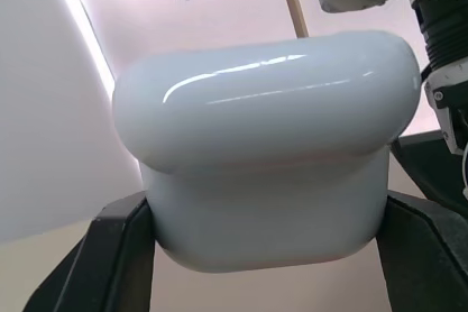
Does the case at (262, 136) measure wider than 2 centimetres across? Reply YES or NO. YES.
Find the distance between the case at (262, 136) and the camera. I'd say 7.1 centimetres.
